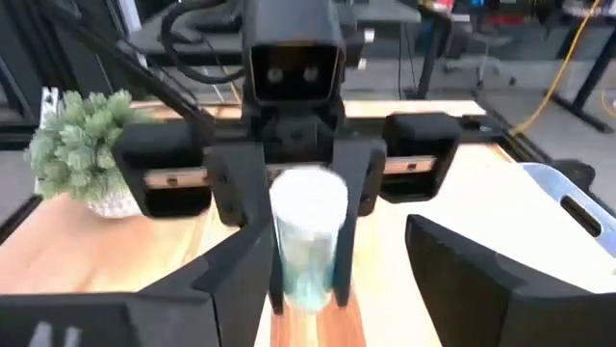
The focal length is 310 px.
the point at column 12, row 210 camera distance: 393 mm.
dist the point at column 208, row 21 to the point at column 594, row 81: 3161 mm.
depth at the point at column 594, row 81: 2582 mm.
